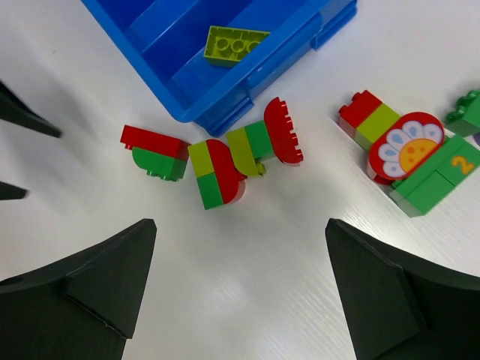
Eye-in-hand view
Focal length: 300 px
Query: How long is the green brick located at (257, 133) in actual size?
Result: About 3.4 centimeters.
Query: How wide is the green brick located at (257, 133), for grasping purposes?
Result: About 1.8 centimeters.
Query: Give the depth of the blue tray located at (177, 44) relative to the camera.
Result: About 28.3 centimeters.
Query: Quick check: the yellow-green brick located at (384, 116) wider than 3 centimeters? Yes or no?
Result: No.
